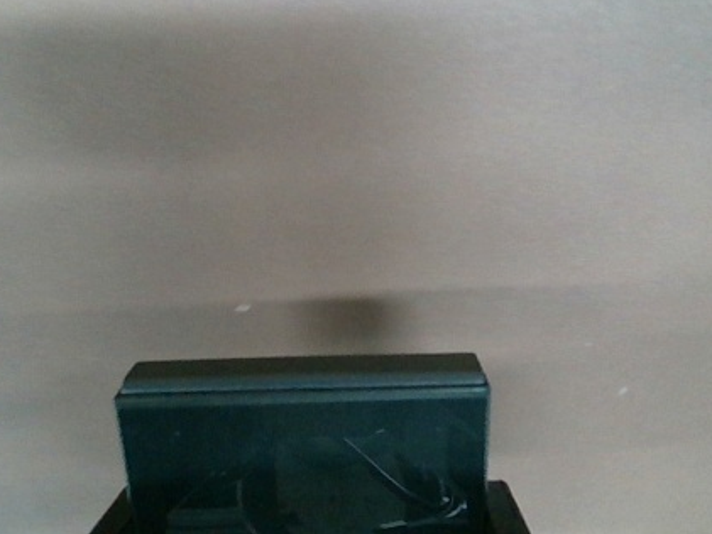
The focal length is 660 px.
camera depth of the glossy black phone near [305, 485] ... 13 cm
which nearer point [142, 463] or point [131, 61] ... point [142, 463]
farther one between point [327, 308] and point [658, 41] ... point [327, 308]
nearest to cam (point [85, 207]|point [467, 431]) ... point [467, 431]
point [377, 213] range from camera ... 16 cm
